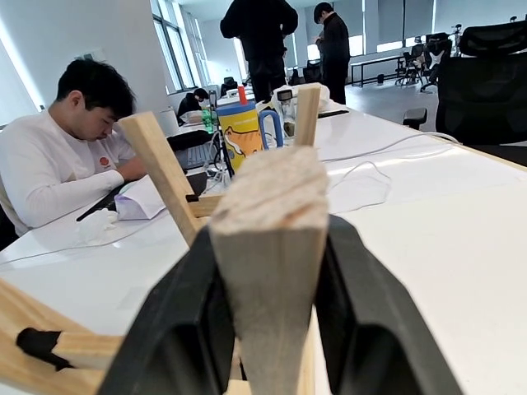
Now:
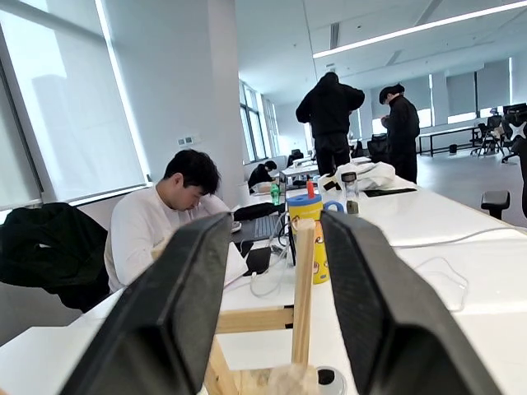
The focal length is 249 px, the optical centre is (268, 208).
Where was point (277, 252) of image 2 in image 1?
[213, 176]
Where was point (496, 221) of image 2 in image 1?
[415, 131]
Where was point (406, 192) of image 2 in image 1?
[339, 114]
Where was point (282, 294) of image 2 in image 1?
hidden
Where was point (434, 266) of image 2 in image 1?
[362, 171]
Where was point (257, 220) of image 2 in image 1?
[189, 150]
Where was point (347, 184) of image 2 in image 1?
[284, 104]
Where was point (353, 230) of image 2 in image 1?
on the gripper
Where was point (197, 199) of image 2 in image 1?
[108, 125]
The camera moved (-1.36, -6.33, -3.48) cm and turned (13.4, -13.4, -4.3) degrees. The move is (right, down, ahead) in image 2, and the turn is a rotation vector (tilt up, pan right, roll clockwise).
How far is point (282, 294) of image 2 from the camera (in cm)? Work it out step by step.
Match in image 1: hidden, so can't triangulate
Estimated depth ~ 58.0 cm
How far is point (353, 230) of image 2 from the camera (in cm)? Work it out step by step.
Match in image 1: it moves with the camera, so can't triangulate
Estimated depth ~ 7.1 cm
